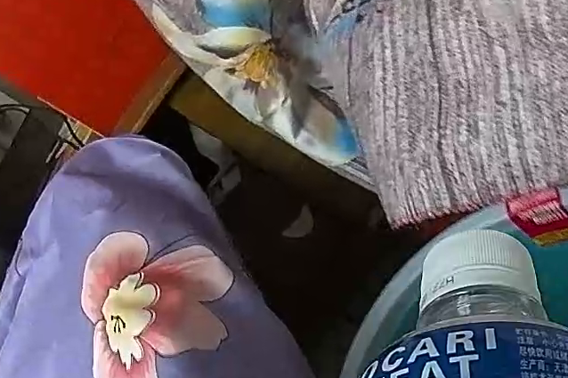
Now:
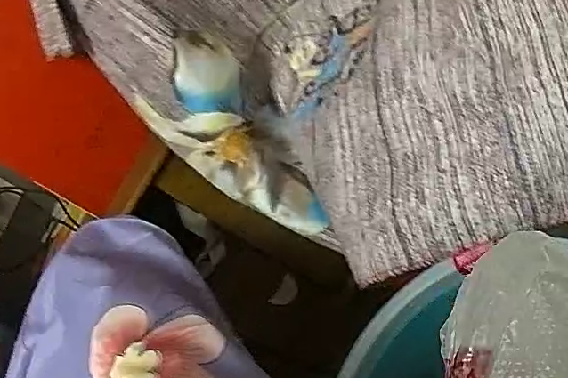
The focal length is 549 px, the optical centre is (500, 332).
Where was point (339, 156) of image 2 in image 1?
[379, 79]
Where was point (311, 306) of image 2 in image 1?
[334, 244]
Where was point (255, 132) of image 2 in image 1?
[282, 51]
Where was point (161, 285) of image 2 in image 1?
[165, 212]
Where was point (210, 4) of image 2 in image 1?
out of view
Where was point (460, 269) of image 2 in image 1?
[513, 216]
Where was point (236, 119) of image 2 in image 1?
[262, 35]
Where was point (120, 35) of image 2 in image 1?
out of view
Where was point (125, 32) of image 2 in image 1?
out of view
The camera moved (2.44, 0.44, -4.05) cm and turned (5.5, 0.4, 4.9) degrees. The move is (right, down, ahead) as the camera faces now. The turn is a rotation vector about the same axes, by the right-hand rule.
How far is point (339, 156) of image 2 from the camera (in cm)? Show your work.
In image 1: (379, 79)
Lens distortion: too large to triangulate
Estimated depth ≈ 36.2 cm
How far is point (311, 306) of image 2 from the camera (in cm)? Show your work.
In image 1: (334, 244)
Lens distortion: too large to triangulate
Estimated depth ≈ 74.4 cm
